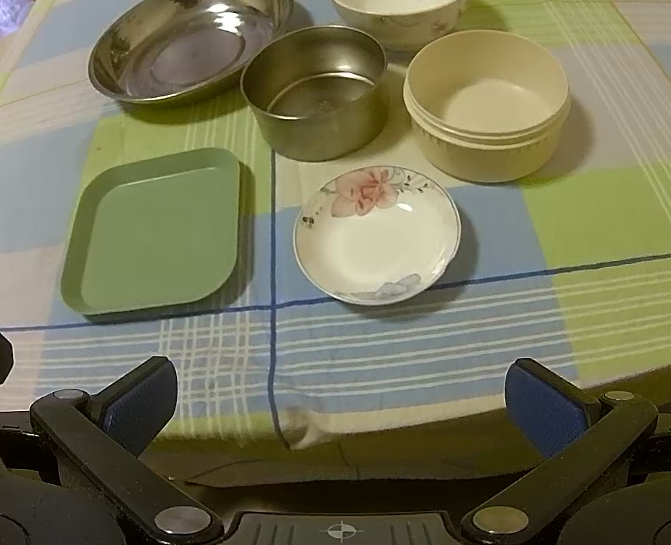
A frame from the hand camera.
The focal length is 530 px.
- At what distance from the camera does the point at (137, 83) appear, in inches?
= 19.4
- Is the point at (501, 134) nearer to the point the photo was taken from than the point at (268, 63)?
= yes
- I'd like the distance from the camera to the point at (56, 460). Measure in inches.
= 3.0
- Which one is deeper in the image, the point at (659, 39) or the point at (440, 240)?
= point at (659, 39)
- The point at (501, 134) is how far from the point at (440, 240), in inches?
= 3.1
- Camera distance of the point at (396, 303), in inches?
= 12.3
